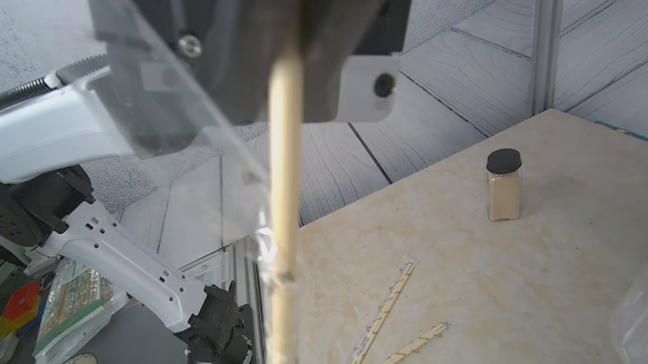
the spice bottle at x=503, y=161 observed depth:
445 mm
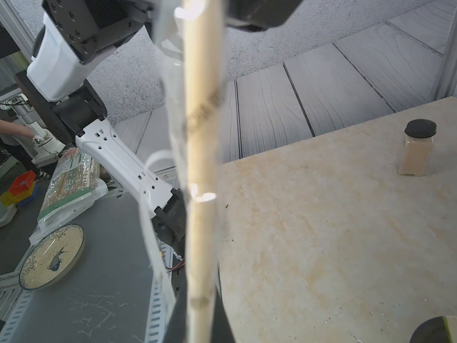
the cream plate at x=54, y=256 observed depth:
593 mm
